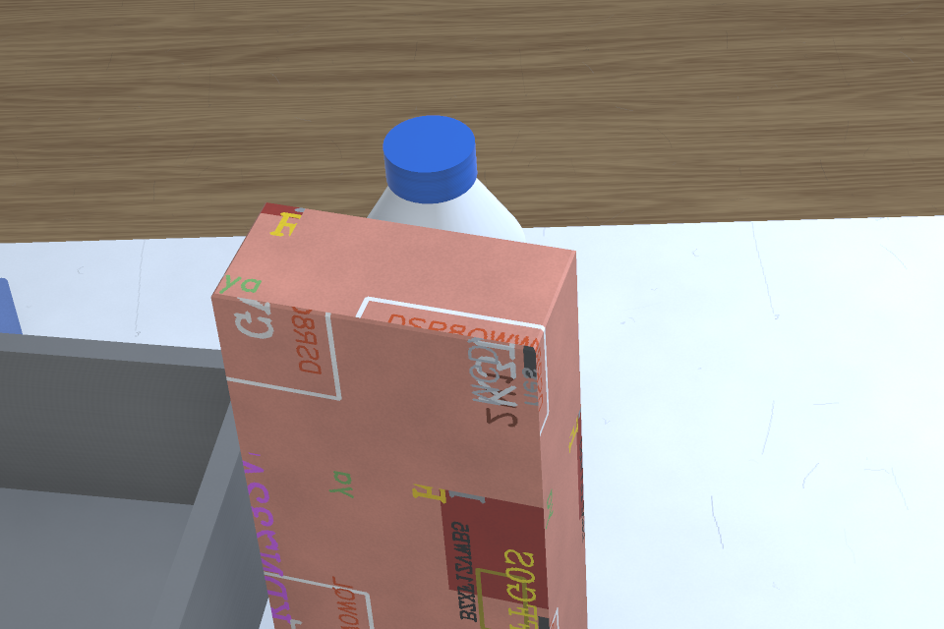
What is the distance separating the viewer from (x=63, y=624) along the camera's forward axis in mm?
720

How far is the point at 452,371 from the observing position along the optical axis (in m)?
0.56

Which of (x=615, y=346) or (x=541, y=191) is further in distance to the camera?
(x=541, y=191)

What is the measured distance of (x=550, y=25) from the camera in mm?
2150

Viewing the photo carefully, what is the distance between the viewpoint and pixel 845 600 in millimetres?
712

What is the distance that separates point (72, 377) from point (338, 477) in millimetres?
153

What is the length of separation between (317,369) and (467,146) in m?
0.12

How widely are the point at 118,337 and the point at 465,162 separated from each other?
0.22 m

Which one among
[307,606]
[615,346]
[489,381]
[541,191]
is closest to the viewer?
[489,381]

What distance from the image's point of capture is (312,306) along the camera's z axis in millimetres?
567

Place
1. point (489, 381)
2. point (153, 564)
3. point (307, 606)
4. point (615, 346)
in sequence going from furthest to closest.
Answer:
point (615, 346) > point (153, 564) > point (307, 606) > point (489, 381)

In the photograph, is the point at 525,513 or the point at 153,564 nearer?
the point at 525,513

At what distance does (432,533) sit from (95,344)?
6.57 inches

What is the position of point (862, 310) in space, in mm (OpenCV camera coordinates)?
(154, -2, 818)

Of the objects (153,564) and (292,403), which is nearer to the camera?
(292,403)

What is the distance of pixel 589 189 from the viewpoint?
1950mm

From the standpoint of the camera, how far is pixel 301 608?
659mm

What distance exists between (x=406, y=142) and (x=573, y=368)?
0.12 meters

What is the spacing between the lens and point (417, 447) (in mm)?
590

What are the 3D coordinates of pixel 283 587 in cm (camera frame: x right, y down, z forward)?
(-5.9, 8.6, 65.4)

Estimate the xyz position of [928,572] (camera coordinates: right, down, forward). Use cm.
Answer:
(15.8, 8.9, 71.9)

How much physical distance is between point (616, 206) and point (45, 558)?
1234 mm

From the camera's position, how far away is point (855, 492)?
0.75 m
